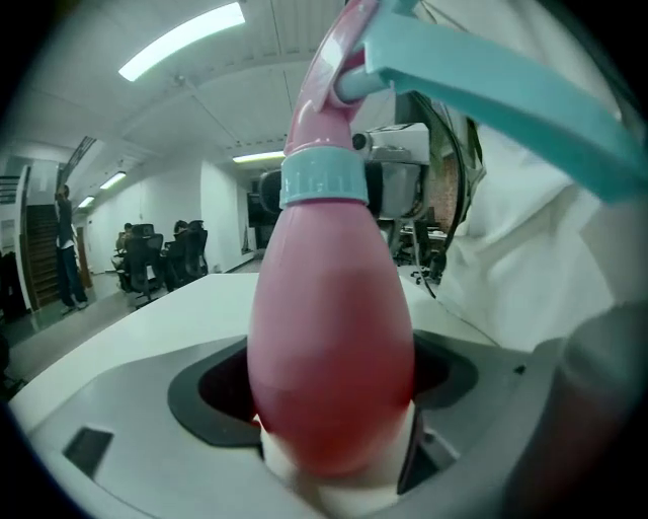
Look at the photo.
Please tell me the depth of the surface at x=466, y=273 as seen from the camera.
[a] 33.5 centimetres [b] 9.3 centimetres [c] 17.6 centimetres
[c]
Please tell me the depth of the surface at x=467, y=272 as seen from the camera.
[a] 17.4 centimetres [b] 30.8 centimetres
[a]
How far is the surface at x=466, y=273 located from the surface at x=467, y=272, in cm?
0.3 centimetres.
